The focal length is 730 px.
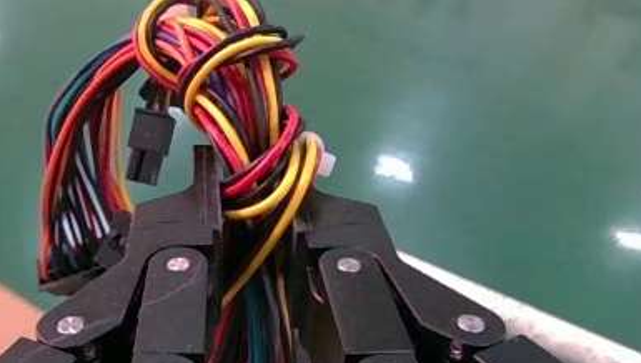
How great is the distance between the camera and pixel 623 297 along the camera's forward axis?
2158 mm

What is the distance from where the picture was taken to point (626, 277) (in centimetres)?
223.6

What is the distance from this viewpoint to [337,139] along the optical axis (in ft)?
7.714

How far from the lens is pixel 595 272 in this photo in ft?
7.245
